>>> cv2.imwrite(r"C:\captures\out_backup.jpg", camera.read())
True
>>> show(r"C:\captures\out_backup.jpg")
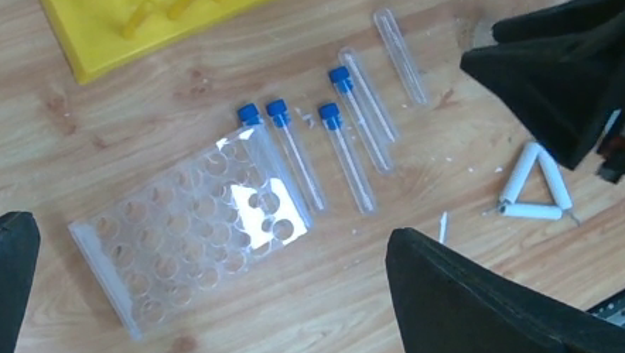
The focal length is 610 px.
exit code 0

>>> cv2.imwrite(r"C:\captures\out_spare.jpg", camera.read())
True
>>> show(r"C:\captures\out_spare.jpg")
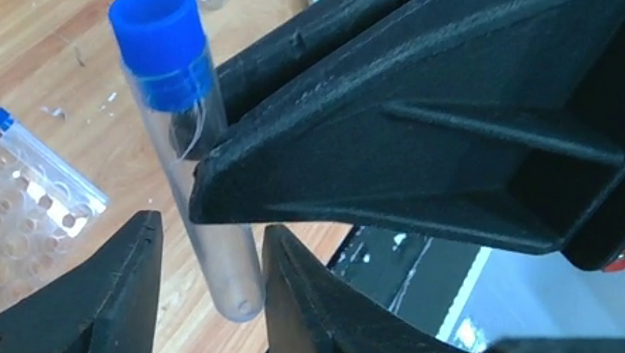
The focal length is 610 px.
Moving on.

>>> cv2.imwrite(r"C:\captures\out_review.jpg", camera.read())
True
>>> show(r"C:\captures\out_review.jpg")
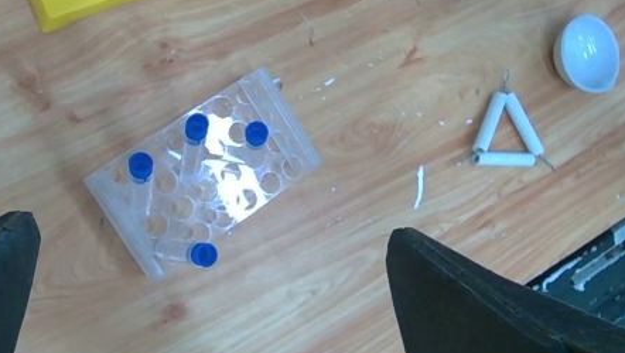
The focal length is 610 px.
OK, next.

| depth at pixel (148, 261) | 35.5 centimeters. |
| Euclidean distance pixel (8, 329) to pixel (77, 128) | 26.8 centimeters. |
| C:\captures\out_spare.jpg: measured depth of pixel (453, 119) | 11.0 centimeters. |
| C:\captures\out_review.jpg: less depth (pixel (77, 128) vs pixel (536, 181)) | Pixel (77, 128). |
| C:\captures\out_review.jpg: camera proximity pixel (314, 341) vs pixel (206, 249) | Pixel (206, 249). |
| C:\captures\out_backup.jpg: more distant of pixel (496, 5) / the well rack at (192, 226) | Pixel (496, 5). |
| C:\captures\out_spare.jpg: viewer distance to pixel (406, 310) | 54.1 centimeters. |
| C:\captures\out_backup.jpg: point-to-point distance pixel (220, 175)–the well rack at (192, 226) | 3.8 centimeters. |
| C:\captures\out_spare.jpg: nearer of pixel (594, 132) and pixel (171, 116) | Pixel (171, 116). |
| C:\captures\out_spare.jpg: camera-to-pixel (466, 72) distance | 10.7 centimeters. |
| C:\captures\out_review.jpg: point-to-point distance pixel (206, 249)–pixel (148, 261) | 5.5 centimeters. |
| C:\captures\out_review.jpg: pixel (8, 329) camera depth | 12.4 centimeters. |
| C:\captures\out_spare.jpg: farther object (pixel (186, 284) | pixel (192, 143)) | Pixel (186, 284). |
